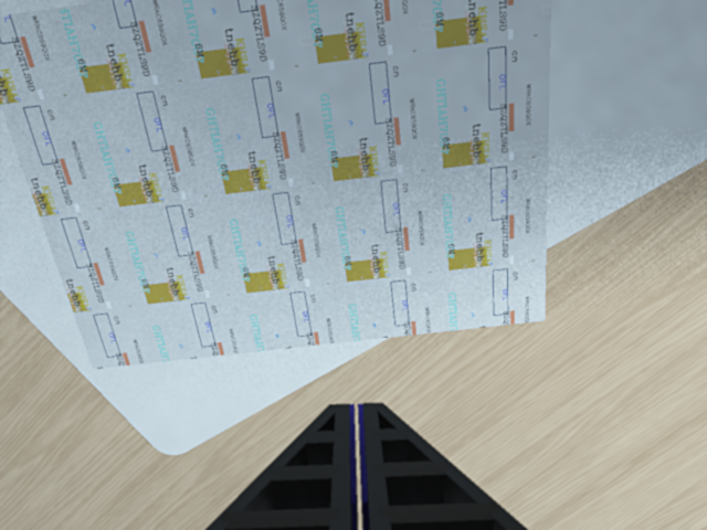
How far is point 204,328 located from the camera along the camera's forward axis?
1.043ft

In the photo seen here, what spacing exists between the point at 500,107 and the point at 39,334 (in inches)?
12.45

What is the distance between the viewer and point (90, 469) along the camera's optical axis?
0.359 m

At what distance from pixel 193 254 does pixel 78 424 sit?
0.516 ft

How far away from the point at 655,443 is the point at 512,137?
0.248 metres

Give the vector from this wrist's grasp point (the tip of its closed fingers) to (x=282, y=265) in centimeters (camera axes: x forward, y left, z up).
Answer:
(18.1, 4.4, 3.8)

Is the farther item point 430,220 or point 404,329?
point 404,329

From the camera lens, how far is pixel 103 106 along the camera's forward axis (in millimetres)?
270

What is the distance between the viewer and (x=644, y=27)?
0.846 feet

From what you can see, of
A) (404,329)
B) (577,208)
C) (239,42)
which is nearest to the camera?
(239,42)

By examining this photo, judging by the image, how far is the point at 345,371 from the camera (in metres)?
0.331

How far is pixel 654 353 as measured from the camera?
0.328 meters

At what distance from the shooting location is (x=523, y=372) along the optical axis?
0.332 meters

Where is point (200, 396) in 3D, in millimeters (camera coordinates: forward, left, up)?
(337, 104, -90)

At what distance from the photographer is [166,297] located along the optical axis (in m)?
0.310

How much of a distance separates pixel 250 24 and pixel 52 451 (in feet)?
1.044

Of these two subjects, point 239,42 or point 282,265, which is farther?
point 282,265

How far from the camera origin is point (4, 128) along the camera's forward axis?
0.898 ft

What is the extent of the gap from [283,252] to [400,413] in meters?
0.141

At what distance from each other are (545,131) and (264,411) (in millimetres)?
252

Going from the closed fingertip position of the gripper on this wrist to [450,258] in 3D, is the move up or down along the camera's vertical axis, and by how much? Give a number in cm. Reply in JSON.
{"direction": "up", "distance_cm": 4.2}

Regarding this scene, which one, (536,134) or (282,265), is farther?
(282,265)

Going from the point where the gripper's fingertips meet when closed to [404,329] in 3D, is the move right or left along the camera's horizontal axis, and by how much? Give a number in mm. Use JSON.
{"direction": "right", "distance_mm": 32}

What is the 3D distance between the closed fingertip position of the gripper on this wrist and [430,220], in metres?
0.189

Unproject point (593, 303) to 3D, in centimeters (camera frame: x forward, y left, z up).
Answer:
(31.5, -15.3, -2.4)

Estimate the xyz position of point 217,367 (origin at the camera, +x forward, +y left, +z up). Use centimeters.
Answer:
(32.8, 9.0, -6.8)

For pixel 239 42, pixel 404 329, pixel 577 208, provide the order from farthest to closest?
pixel 404 329 → pixel 577 208 → pixel 239 42
